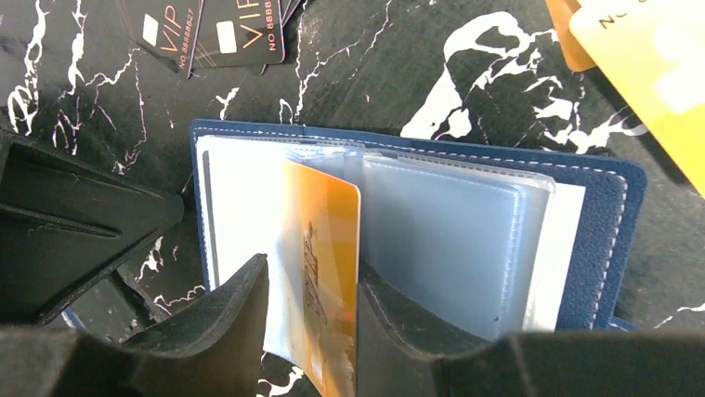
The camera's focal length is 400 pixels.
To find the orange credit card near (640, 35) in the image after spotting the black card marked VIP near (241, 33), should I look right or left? right
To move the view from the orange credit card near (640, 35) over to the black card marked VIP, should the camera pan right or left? left
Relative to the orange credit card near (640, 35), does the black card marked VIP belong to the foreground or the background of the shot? the background
